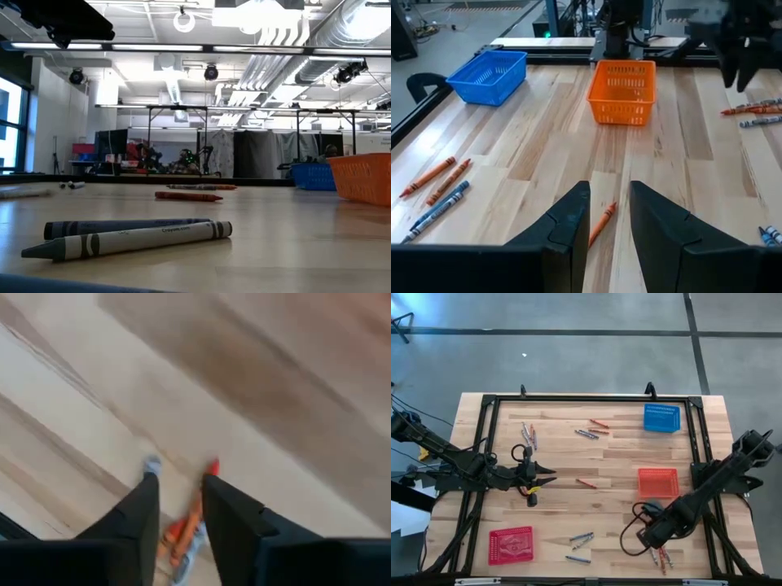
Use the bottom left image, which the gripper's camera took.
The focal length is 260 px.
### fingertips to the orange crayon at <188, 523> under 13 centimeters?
Yes.

